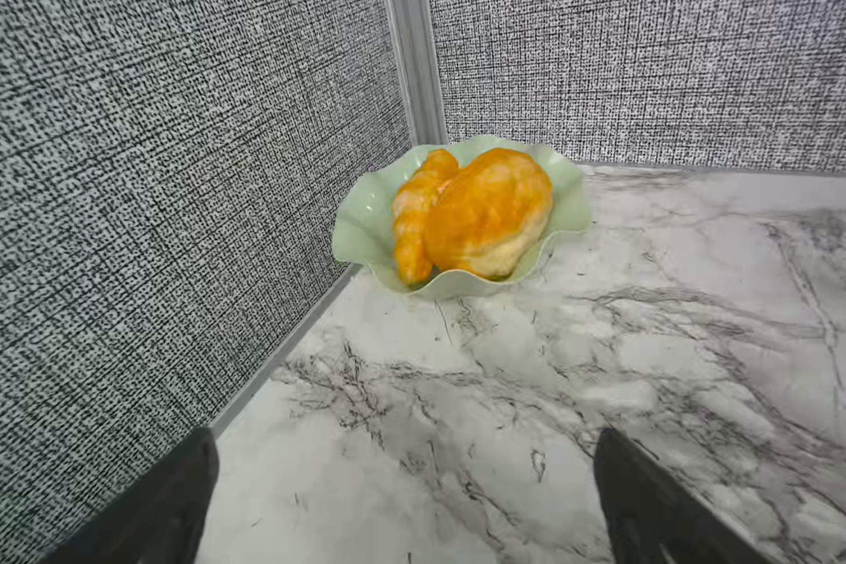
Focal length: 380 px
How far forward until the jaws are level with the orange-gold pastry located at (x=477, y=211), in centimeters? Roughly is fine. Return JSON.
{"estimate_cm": 18}
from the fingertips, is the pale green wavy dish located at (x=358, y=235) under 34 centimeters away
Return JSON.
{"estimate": true}
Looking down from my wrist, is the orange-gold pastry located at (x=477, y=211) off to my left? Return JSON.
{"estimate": false}
